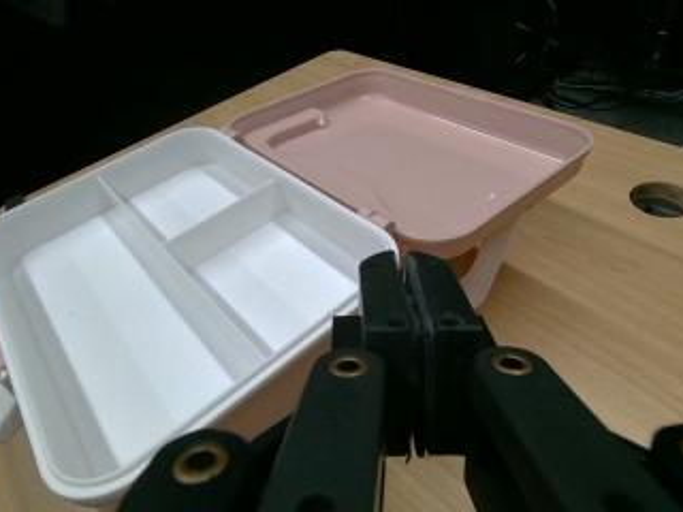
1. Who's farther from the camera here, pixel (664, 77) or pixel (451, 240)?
Pixel (664, 77)
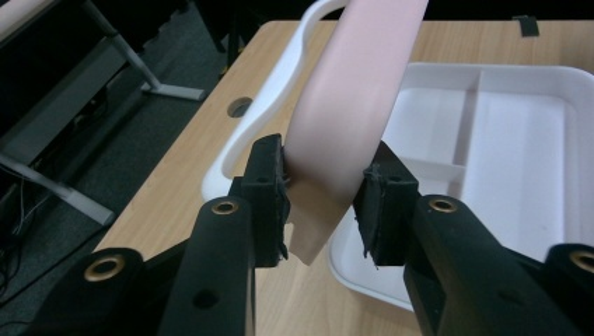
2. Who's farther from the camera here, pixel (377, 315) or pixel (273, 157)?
Pixel (377, 315)
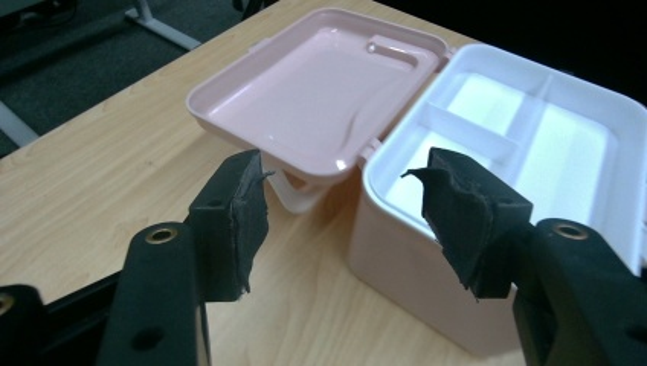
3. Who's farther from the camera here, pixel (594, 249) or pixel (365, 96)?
Pixel (365, 96)
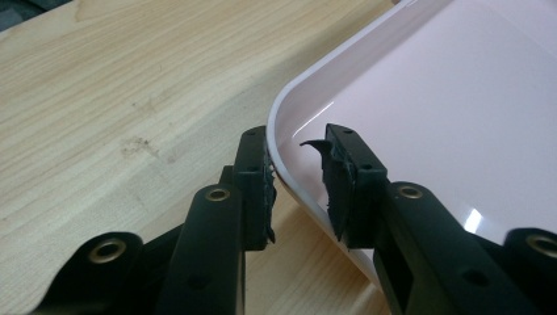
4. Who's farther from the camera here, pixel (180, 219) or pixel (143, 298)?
Pixel (180, 219)
